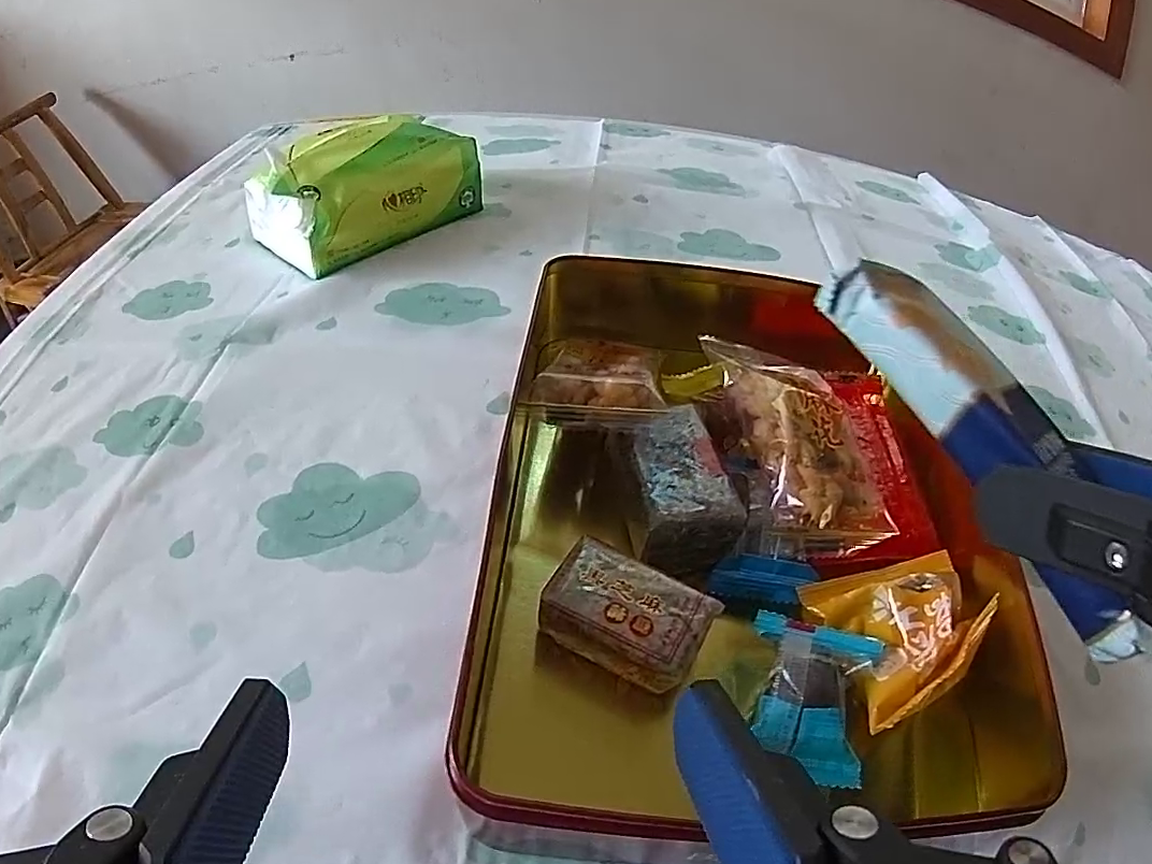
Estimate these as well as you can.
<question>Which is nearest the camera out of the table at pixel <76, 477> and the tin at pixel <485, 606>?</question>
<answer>The tin is nearer.</answer>
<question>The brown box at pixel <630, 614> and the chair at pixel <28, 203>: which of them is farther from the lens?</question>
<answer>Looks like the chair.</answer>
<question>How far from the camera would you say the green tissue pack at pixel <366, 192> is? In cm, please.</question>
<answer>Estimated at 36.0 centimetres.</answer>
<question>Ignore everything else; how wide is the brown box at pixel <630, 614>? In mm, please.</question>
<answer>Something like 34 millimetres.</answer>
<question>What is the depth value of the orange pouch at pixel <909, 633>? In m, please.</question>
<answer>The depth is 0.174 metres.</answer>
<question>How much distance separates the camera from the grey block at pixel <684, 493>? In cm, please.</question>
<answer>It's 21.7 centimetres away.</answer>
